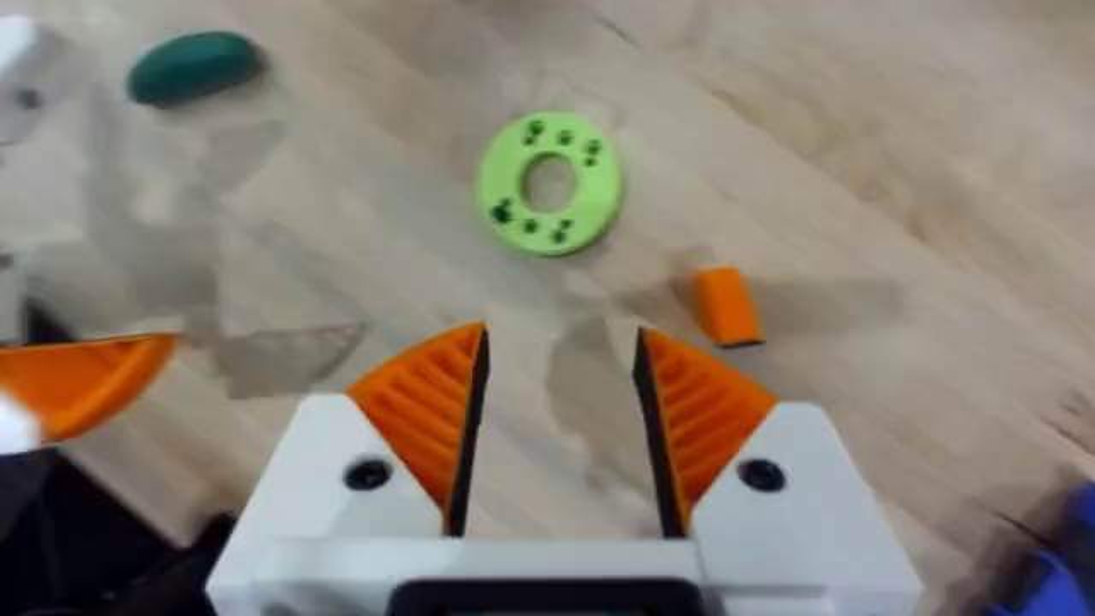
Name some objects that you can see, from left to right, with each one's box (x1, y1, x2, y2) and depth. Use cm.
1. orange block: [0, 334, 178, 441], 25.1 cm
2. dark green oval object: [128, 33, 262, 108], 40.8 cm
3. orange block: [346, 322, 489, 536], 11.1 cm
4. lime green ring: [477, 111, 623, 257], 39.1 cm
5. orange block: [633, 329, 778, 536], 11.2 cm
6. orange block: [695, 267, 763, 347], 32.6 cm

